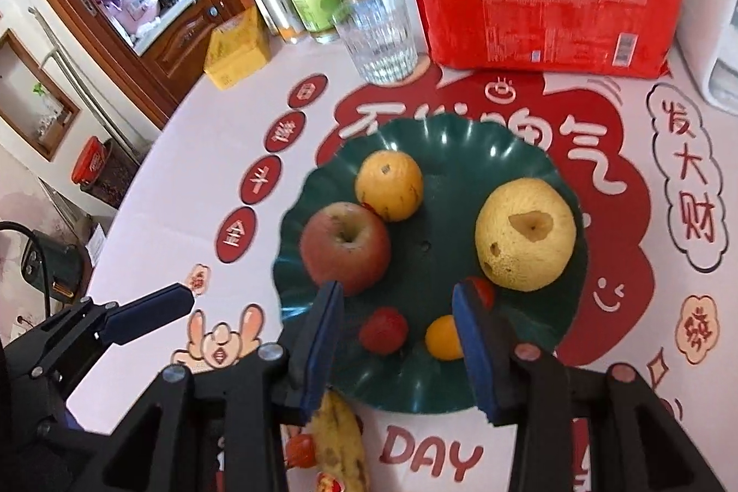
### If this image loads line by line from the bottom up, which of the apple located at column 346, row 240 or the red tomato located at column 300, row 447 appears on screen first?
the red tomato

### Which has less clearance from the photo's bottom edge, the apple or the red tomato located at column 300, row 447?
the red tomato

